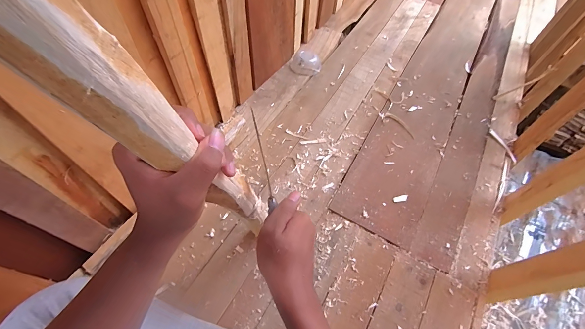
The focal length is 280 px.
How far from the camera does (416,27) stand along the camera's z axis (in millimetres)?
1045

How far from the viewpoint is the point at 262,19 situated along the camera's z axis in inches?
26.93

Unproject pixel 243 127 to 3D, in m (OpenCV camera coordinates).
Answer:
(-0.123, -0.094, 0.692)

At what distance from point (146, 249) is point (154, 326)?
7.10 inches

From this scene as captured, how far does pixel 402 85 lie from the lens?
857mm

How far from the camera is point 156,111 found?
0.159 m

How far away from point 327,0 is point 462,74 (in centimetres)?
52.0

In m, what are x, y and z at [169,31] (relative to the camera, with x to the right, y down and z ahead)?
(-0.207, -0.223, 0.463)

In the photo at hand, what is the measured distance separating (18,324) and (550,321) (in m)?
1.356

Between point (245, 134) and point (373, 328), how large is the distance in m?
0.509

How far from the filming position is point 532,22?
3.639 feet

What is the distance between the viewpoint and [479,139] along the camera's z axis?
0.745 meters

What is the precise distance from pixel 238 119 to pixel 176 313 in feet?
1.426

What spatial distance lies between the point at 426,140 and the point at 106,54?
760 mm

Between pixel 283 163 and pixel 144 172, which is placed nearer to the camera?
pixel 144 172

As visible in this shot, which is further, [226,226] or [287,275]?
[226,226]

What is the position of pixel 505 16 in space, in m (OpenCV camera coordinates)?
(0.858, -0.599, 1.116)

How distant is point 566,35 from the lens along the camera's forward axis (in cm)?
79.6

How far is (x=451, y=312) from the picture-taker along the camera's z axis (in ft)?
1.728

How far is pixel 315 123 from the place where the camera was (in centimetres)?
76.1

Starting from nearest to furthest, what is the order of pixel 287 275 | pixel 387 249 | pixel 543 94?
pixel 287 275
pixel 387 249
pixel 543 94

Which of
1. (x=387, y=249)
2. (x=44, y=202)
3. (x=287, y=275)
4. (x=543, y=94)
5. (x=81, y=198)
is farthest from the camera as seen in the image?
(x=543, y=94)

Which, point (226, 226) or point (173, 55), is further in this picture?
point (226, 226)
